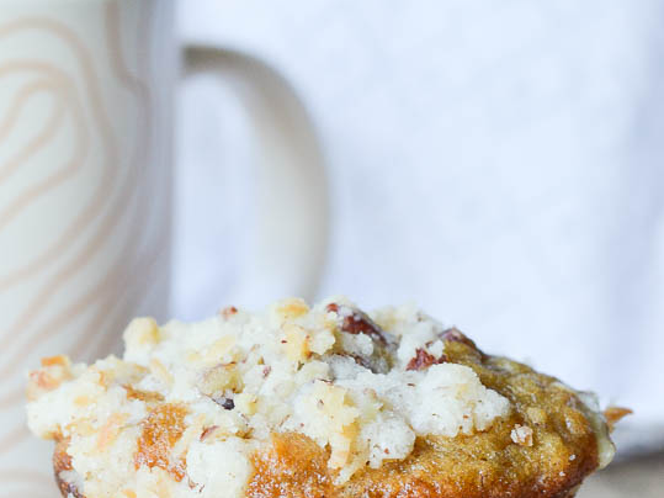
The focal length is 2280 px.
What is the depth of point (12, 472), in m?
0.404
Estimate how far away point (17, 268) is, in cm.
39.6
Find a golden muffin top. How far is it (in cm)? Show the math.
Pixel: (309, 427)
Edge pixels: (28, 417), (605, 432)
Span in the image = √((605 − 28)² + (432 − 417)²) = 577 px
Real span ≈ 7.8 cm
Distance from the camera = focal length × real span ÷ span in the image = 2280 × 7.8 ÷ 577 = 30.8 cm
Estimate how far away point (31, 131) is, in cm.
39.4
